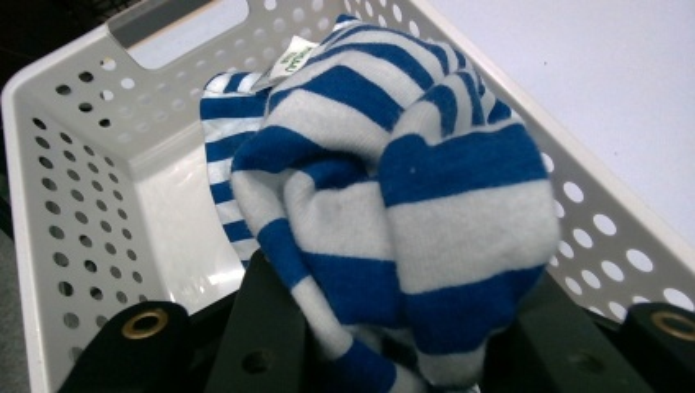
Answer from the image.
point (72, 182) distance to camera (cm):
20
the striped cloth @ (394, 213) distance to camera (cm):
6
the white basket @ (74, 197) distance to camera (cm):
20
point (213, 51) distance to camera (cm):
24
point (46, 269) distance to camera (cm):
15
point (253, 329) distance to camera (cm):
6
